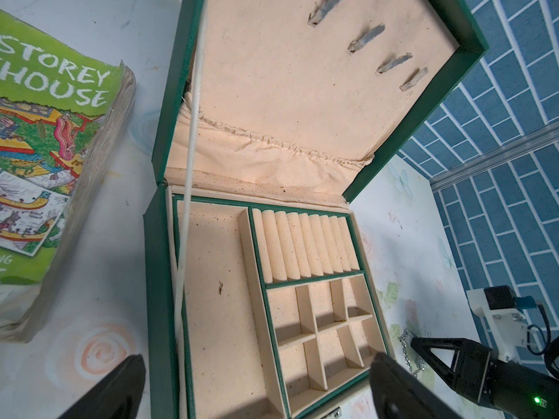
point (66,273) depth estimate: 0.147 m
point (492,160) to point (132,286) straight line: 0.912 m
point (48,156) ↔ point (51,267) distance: 0.070 m
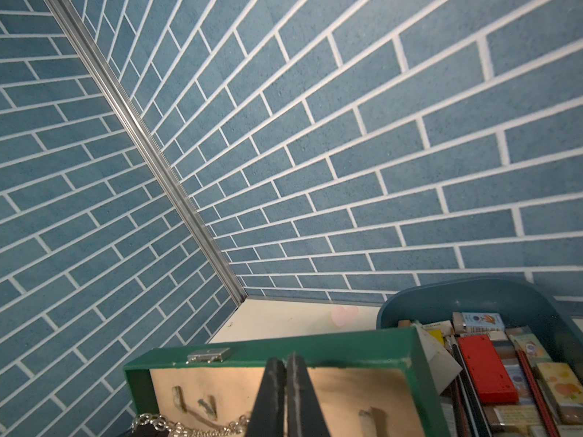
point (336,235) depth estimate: 0.437 m
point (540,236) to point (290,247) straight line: 0.364 m
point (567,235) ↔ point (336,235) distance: 0.268 m
